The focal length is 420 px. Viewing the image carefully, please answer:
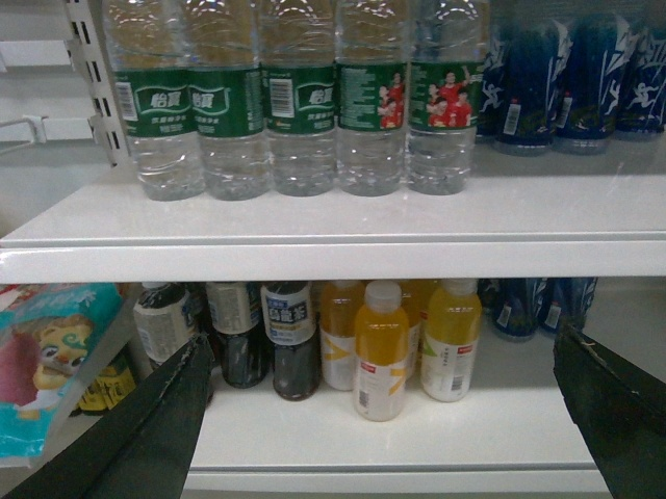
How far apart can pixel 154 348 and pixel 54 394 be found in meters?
0.118

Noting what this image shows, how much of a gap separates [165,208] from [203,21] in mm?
161

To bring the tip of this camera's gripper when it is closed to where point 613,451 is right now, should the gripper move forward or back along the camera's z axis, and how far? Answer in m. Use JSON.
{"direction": "back", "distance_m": 0.018}

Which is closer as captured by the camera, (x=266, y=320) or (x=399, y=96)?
(x=399, y=96)

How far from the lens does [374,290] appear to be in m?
0.458

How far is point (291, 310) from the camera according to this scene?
48.3 cm

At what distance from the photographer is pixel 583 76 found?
1.567 ft

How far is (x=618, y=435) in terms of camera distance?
80 mm

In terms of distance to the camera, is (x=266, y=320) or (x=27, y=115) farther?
(x=27, y=115)

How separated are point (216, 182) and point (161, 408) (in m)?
0.341

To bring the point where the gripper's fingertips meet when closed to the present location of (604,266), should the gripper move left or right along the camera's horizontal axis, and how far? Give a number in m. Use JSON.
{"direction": "right", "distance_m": 0.200}

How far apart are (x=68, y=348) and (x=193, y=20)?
16.57 inches

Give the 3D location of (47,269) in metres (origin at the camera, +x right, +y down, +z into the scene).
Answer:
(-0.233, 0.009, 0.331)

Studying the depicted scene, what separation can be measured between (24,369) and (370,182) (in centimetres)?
45.1

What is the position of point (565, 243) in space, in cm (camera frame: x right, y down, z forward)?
(17.5, -1.2, 32.4)

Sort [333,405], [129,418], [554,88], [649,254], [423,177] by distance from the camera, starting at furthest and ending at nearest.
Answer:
[333,405]
[554,88]
[423,177]
[649,254]
[129,418]

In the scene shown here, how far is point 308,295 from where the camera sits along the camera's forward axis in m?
0.492

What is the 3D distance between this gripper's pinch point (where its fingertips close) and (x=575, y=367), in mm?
44

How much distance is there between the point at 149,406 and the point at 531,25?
1.735 feet

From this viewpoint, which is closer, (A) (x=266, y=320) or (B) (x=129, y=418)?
(B) (x=129, y=418)

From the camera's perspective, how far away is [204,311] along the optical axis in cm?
53.7

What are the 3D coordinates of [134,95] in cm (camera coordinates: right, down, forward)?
(-17.3, -13.8, 35.0)

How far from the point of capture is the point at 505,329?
2.134 ft

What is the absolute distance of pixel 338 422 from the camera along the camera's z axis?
0.529 metres

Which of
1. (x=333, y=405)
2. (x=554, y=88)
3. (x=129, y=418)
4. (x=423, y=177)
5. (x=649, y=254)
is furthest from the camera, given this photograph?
(x=333, y=405)

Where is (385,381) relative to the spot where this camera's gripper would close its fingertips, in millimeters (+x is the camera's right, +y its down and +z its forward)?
(43, 119, 385)

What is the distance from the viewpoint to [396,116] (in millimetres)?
367
